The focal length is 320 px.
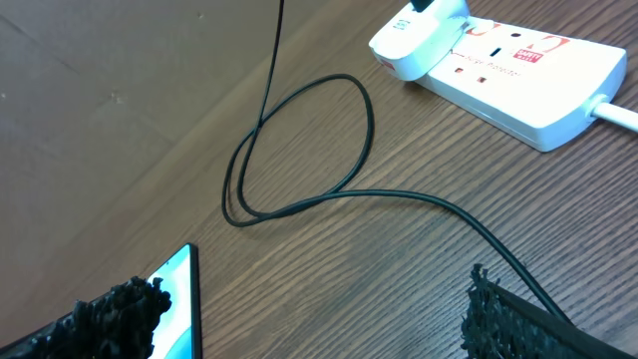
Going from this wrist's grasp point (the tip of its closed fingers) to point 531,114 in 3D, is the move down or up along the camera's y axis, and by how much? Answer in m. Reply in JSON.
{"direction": "up", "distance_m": 0.070}

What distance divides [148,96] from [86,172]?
185 millimetres

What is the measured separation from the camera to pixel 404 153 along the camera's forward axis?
253 millimetres

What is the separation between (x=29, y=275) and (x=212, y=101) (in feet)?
1.720

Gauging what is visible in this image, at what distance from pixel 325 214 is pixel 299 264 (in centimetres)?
4.5

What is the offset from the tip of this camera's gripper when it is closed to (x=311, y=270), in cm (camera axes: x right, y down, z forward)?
(-0.3, 3.5, 14.9)

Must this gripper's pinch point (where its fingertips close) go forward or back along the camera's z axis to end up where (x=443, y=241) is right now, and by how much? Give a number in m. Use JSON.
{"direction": "forward", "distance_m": 0.102}

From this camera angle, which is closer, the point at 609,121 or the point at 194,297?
the point at 609,121

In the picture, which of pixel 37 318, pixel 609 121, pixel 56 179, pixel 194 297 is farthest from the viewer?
pixel 56 179

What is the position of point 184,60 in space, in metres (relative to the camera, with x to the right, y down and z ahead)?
(-0.213, -0.191, 0.523)

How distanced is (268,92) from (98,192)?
412 mm

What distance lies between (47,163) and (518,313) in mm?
690

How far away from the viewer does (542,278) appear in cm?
15.7

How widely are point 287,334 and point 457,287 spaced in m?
0.119

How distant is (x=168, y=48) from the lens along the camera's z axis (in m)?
0.506

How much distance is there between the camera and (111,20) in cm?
46.4

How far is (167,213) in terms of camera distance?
0.444 m

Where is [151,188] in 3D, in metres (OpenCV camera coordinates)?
(-0.275, 0.018, 0.536)

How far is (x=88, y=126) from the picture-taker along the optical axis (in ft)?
1.746

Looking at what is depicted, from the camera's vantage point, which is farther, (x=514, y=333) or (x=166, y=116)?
(x=166, y=116)

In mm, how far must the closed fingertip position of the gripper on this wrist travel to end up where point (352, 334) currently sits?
122

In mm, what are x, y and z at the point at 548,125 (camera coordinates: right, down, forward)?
(124, -28, 171)

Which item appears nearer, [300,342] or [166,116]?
[300,342]

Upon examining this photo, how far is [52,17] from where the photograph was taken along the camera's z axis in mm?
443

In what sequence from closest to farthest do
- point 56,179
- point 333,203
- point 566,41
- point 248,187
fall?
point 566,41
point 333,203
point 248,187
point 56,179

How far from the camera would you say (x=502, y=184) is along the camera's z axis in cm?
19.3

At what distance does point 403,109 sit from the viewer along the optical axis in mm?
281
